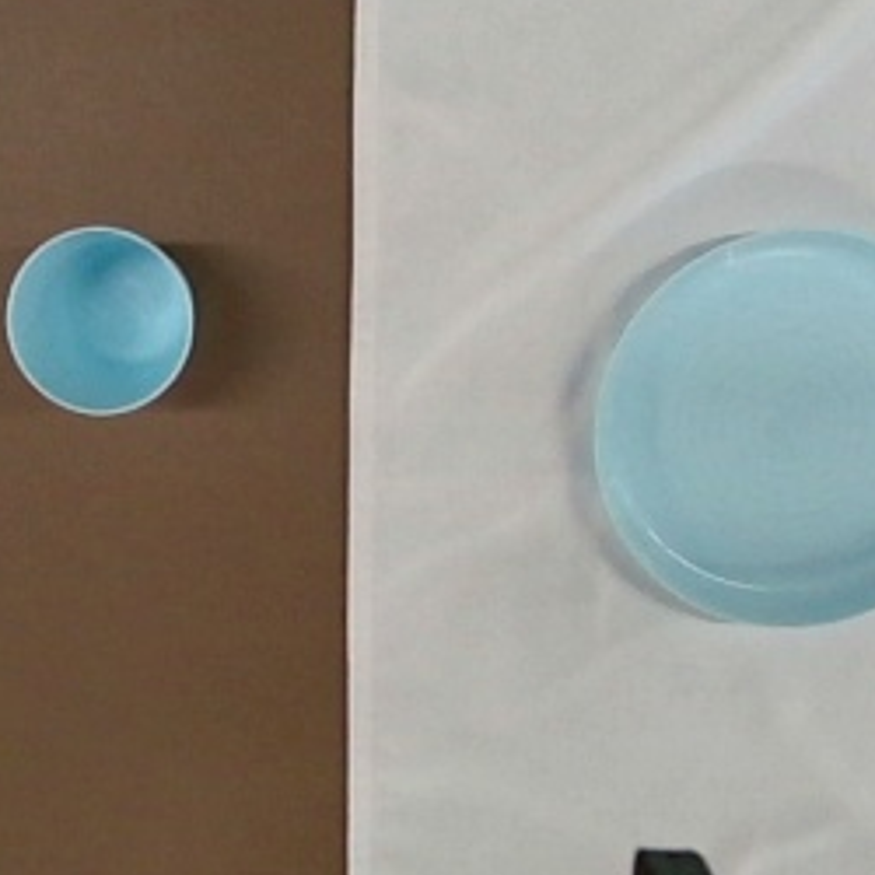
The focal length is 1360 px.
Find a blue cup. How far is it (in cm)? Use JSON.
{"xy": [99, 295], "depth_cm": 62.0}
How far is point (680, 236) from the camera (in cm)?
61.8
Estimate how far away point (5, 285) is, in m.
0.631
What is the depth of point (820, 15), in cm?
60.2
